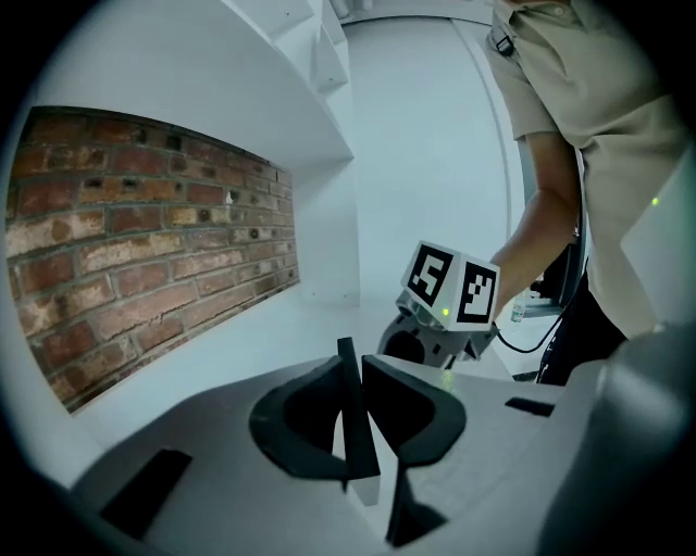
In camera coordinates, the spot at pixel (305, 340) has a depth of 403 millimeters.
From the viewpoint of this photo, the spot at pixel (425, 293) is 154 millimeters away.
Relative to the camera, the spot at pixel (360, 204) sits at a depth of 529 millimeters.
Comparing the spot at pixel (374, 244) with the spot at pixel (289, 189), the object at greater depth is the spot at pixel (289, 189).
Measured in 3D, the distance from the spot at pixel (305, 340) to the spot at pixel (268, 138) is 521 millimeters.
The spot at pixel (268, 138) sits 307 millimeters from the camera.
